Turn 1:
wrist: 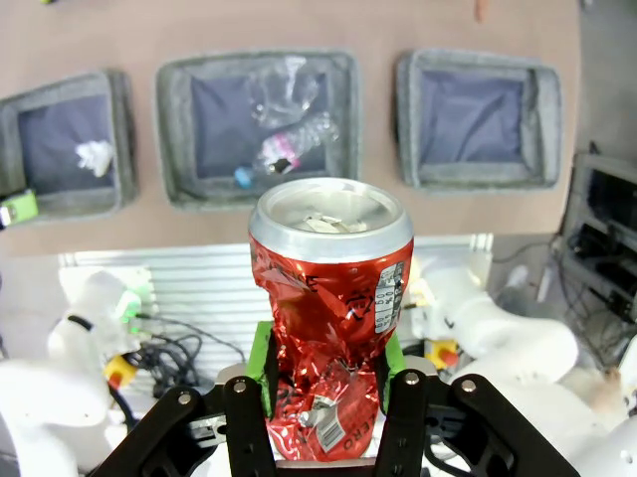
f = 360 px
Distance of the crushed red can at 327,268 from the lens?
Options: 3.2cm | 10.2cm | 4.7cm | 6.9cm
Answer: 10.2cm
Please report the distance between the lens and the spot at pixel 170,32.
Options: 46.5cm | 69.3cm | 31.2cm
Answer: 46.5cm
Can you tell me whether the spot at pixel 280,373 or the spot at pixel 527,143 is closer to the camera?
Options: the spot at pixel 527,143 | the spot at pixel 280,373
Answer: the spot at pixel 280,373
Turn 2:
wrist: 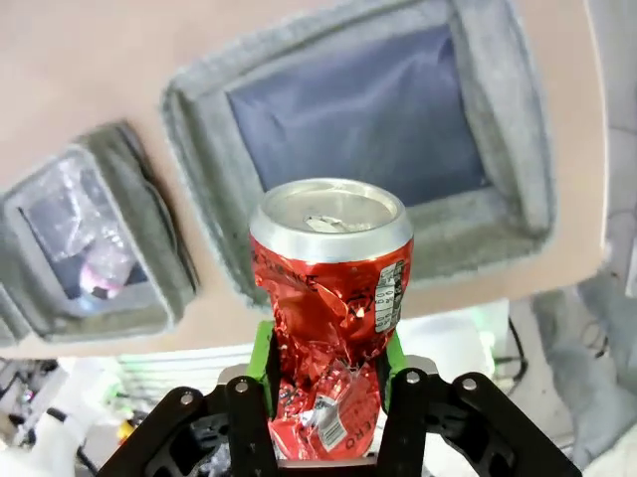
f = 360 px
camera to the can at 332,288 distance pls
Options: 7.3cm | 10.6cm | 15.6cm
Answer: 10.6cm
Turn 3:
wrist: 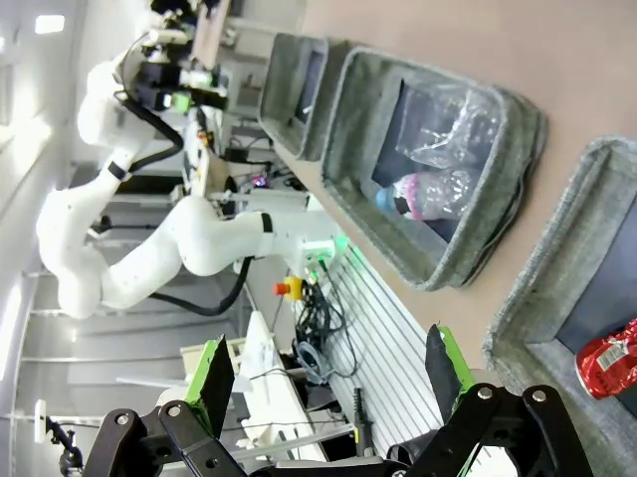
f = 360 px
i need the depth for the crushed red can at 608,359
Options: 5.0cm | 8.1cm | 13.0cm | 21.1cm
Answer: 21.1cm
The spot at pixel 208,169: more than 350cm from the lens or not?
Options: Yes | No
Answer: No
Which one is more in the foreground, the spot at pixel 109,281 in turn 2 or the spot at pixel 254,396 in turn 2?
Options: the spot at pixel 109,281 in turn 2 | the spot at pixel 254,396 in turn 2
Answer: the spot at pixel 254,396 in turn 2
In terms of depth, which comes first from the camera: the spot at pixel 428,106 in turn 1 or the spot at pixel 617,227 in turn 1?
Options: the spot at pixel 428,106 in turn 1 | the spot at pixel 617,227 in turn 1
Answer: the spot at pixel 428,106 in turn 1
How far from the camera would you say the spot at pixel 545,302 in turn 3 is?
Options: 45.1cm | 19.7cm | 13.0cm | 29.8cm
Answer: 29.8cm
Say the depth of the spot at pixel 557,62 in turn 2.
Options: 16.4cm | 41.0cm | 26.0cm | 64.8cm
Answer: 26.0cm
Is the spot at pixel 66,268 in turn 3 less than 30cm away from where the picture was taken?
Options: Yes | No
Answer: No
